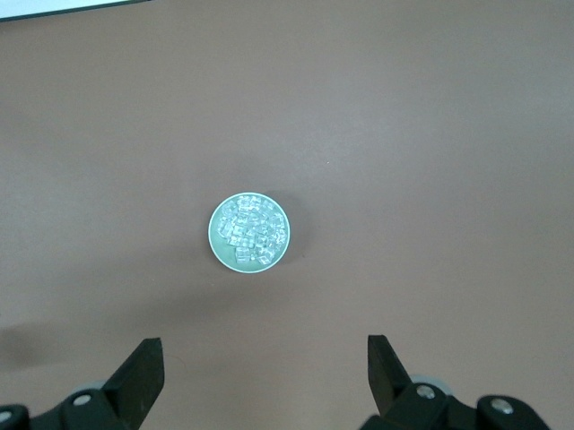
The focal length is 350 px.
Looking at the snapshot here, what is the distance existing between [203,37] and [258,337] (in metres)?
0.540

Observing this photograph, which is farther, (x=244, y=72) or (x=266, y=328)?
(x=266, y=328)

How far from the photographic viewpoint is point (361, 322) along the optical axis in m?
0.640

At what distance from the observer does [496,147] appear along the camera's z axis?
0.621m

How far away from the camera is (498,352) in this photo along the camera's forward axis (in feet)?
2.144

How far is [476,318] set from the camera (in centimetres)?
64.7

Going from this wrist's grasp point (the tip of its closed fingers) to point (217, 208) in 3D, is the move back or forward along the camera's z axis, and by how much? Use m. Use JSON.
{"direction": "forward", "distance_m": 0.408}

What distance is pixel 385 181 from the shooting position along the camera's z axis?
621mm

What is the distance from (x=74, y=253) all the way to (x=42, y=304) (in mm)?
111

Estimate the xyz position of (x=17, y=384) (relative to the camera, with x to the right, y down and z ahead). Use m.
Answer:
(-0.498, 0.309, 0.631)

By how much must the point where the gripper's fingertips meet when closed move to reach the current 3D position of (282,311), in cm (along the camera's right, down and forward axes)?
(-0.1, 11.4, 47.1)

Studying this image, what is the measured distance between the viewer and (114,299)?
2.049ft

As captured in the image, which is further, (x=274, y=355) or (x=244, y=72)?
(x=274, y=355)

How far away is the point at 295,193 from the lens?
2.027 ft

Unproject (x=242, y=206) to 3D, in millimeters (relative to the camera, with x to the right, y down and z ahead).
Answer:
(-78, -17, 581)

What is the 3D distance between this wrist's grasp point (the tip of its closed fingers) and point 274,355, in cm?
51.6

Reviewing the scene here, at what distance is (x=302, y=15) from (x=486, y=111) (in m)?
0.366

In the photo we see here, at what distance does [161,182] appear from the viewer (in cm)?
60.9

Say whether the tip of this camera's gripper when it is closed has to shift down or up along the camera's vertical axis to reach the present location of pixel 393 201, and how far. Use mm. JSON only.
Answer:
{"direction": "up", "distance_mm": 87}

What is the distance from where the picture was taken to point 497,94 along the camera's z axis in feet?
2.013

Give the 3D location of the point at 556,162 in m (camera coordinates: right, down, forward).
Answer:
(0.487, -0.098, 0.626)

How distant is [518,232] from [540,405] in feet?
1.124

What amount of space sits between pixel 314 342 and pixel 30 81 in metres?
0.677

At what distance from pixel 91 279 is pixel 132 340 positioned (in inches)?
5.29
